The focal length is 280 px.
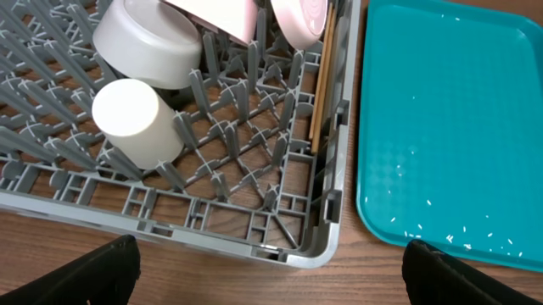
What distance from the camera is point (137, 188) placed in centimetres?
31.4

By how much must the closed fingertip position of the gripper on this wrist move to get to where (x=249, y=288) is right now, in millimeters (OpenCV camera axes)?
(-24, 114, 205)

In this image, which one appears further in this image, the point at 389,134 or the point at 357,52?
the point at 357,52

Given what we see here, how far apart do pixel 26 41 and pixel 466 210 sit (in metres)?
0.627

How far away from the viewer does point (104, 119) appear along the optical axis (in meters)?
0.232

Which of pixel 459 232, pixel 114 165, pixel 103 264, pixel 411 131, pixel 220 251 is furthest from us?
pixel 411 131

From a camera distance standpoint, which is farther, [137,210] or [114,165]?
[137,210]

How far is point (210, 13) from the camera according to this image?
0.279 metres

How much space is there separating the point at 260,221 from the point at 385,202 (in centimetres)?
15.9

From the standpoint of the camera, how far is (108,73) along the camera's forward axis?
1.063 feet

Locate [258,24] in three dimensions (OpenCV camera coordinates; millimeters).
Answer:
(-18, -160, 343)

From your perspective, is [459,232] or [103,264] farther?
[459,232]

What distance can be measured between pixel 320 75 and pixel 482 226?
0.283 meters

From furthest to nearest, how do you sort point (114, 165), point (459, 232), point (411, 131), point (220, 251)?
point (411, 131) > point (459, 232) > point (114, 165) > point (220, 251)

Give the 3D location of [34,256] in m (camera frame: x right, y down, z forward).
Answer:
(-0.258, 0.112, 0.296)

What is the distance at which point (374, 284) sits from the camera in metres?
0.311

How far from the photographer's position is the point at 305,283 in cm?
30.7

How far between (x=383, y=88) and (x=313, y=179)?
0.183 metres

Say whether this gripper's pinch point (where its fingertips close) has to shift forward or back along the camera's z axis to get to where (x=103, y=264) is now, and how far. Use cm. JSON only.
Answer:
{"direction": "back", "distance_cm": 2.0}

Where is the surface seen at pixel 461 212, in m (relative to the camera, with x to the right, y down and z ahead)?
(0.240, 0.075, 0.346)

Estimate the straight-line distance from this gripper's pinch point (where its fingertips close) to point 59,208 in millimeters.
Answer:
208

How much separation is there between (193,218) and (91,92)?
21.5cm

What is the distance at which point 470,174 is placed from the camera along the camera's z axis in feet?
1.199

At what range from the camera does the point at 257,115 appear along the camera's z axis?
1.213ft

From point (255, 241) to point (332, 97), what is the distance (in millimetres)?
190

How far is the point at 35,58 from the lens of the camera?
335 mm

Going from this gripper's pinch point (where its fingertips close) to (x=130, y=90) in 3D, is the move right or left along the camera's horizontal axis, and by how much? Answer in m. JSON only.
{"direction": "left", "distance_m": 0.126}
